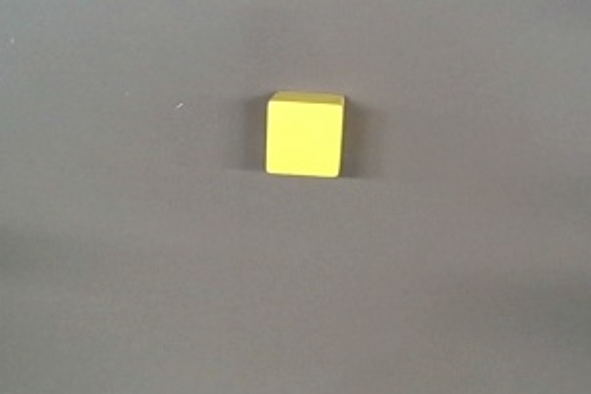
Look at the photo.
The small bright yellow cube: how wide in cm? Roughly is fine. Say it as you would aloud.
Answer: five centimetres
